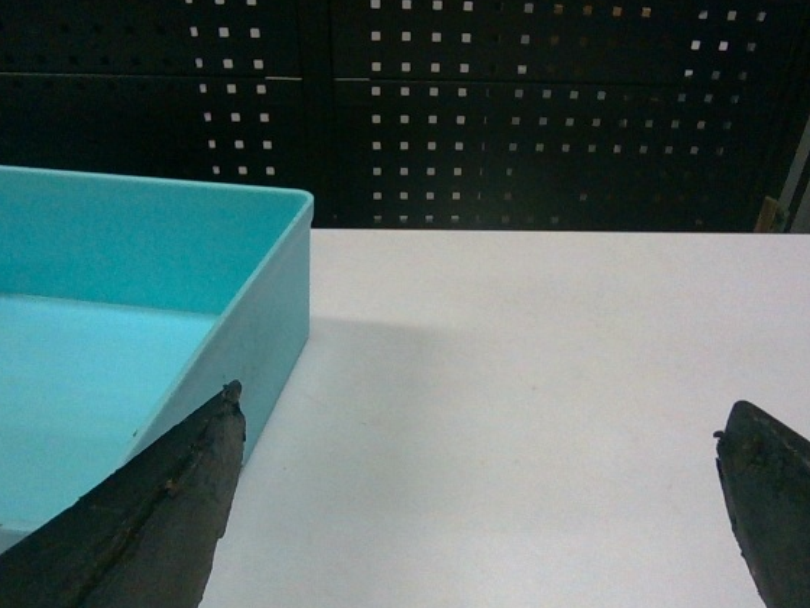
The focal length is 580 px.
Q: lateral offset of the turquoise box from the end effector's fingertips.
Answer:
left: 0.234 m
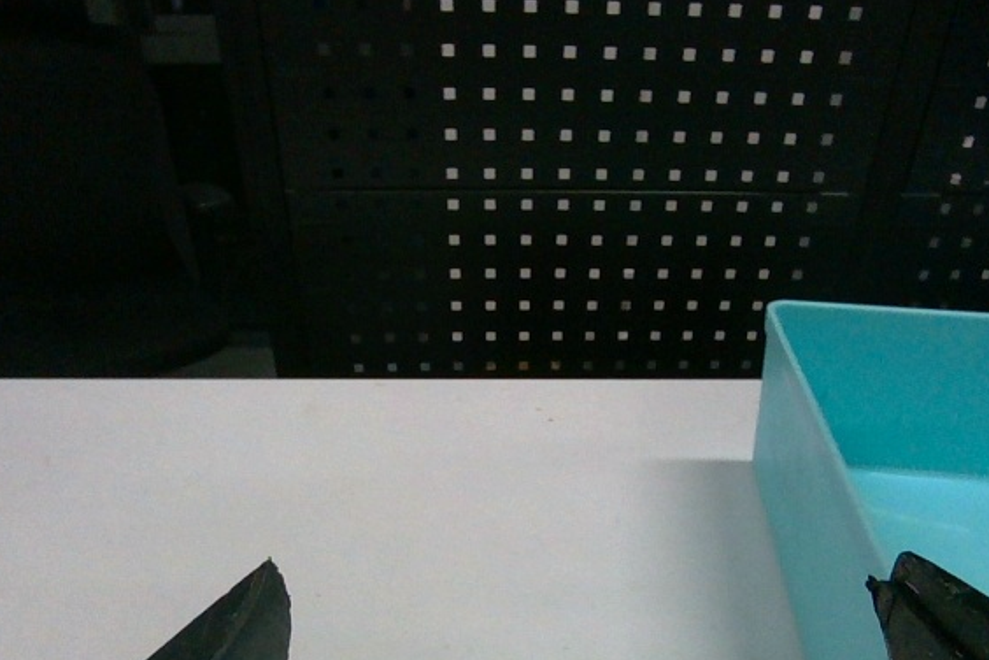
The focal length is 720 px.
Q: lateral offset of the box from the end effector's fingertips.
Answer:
right: 0.239 m
